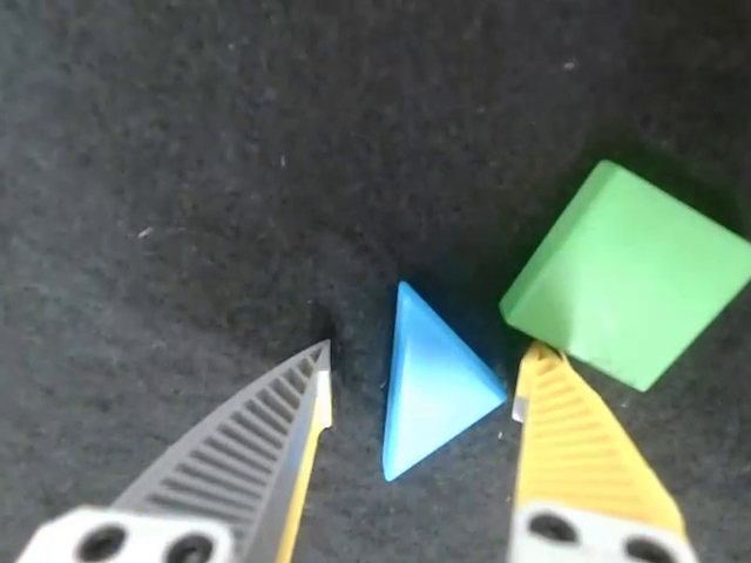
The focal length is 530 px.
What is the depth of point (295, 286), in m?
0.129
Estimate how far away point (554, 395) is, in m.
0.107
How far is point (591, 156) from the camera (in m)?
0.115
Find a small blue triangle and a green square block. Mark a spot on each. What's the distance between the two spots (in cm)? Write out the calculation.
Small blue triangle: pixel (444, 389), depth ≈ 12.6 cm
Green square block: pixel (631, 272), depth ≈ 11.4 cm
Offset in the image plane ≈ 4.8 cm
Depth offset = 12.6 - 11.4 = 1.2 cm
Straight-line distance = sqrt(offset in the image plane^2 + depth offset^2) = sqrt(4.8^2 + 1.2^2) = 4.9 cm
